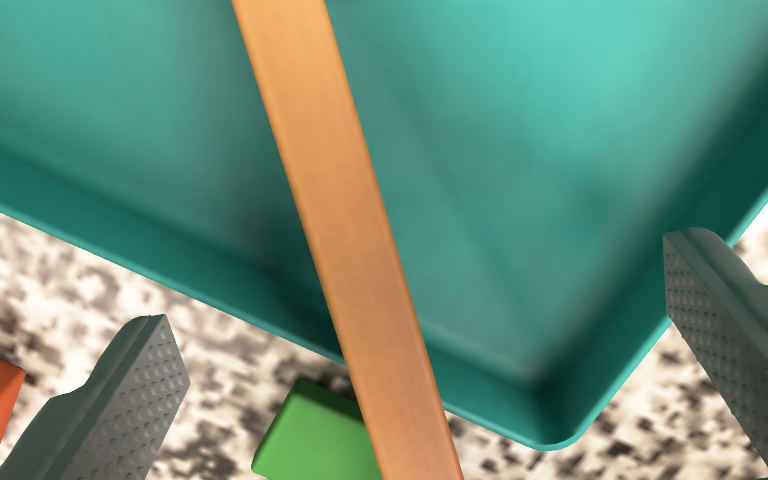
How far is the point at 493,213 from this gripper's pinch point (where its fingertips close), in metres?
0.043

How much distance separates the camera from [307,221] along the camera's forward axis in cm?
15.2

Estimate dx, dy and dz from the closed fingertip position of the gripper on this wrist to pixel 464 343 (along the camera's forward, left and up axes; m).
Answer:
(0.046, -0.017, -0.014)

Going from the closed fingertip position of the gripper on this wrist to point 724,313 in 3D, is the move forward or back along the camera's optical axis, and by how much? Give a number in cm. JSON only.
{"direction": "back", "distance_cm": 4.1}

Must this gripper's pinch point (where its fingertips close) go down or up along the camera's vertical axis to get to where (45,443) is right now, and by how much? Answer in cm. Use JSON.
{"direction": "down", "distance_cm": 1.9}

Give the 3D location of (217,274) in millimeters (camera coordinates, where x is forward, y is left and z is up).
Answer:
(187, 43, -9)

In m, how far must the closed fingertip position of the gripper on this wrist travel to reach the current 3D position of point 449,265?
0.039

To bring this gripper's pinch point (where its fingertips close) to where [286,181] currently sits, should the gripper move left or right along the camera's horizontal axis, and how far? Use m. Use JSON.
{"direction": "left", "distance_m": 0.032}

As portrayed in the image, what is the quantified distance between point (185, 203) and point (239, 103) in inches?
1.29

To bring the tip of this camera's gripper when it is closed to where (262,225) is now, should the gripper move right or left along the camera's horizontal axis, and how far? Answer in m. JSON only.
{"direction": "left", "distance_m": 0.040}

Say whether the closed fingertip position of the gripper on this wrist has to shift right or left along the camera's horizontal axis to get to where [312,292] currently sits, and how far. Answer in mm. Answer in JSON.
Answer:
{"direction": "left", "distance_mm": 26}

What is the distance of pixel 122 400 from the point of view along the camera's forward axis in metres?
0.138

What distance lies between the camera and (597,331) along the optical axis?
0.657 feet

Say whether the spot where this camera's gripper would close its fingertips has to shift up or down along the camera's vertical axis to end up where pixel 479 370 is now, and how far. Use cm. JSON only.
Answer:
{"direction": "down", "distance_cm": 2.1}

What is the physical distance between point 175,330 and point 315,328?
5.5 cm

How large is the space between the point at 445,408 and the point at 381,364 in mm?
37

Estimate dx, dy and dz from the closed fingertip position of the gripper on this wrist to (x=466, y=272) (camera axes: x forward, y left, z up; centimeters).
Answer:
(3.7, -1.6, 0.7)

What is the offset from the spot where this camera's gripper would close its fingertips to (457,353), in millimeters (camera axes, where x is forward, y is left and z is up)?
(44, -15, -16)

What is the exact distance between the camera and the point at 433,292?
20.4 cm

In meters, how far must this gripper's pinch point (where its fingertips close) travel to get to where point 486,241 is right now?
0.042
